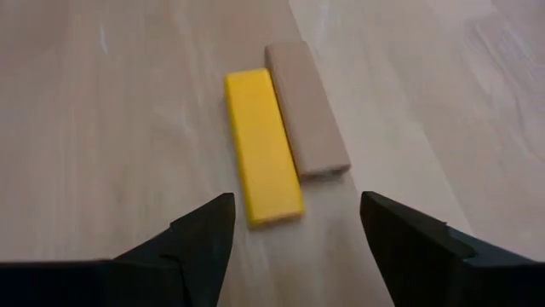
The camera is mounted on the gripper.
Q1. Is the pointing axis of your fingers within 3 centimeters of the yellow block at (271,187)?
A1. yes

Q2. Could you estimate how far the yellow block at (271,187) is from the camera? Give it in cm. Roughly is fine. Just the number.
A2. 12

